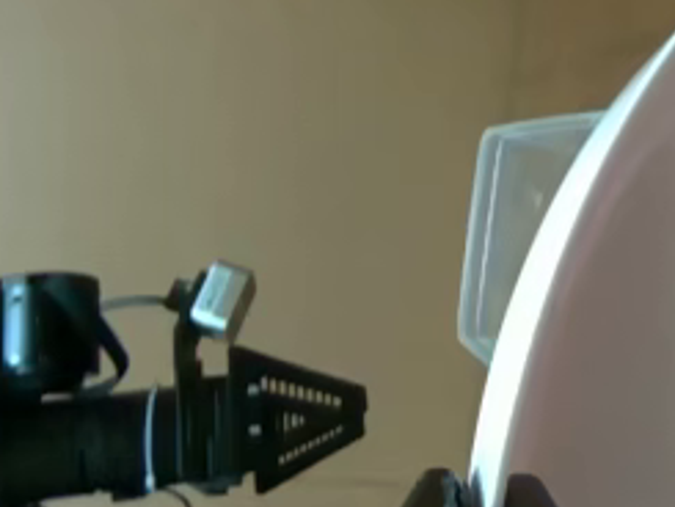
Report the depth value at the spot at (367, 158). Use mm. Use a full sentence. From the viewpoint of this photo, the spot at (367, 158) is 1055 millimetres away.
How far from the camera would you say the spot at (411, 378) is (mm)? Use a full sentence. The camera is separated from the spot at (411, 378) by 1083 millimetres.
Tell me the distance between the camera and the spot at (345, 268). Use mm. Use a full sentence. The photo places the spot at (345, 268) at a depth of 1064 millimetres.
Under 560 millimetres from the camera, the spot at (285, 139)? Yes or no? no
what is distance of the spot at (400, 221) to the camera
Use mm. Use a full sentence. The spot at (400, 221) appears at a camera distance of 1066 millimetres.
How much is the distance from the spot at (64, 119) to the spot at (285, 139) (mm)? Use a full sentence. In the real scene, the spot at (64, 119) and the spot at (285, 139) are separated by 234 millimetres, point to point.
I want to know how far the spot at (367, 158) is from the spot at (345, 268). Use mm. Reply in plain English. Straight-line distance, the spot at (367, 158) to the spot at (345, 268): 132 millimetres.
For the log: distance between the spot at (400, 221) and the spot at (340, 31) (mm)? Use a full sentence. A string stretched from the spot at (400, 221) to the spot at (340, 31) would measure 233 millimetres.
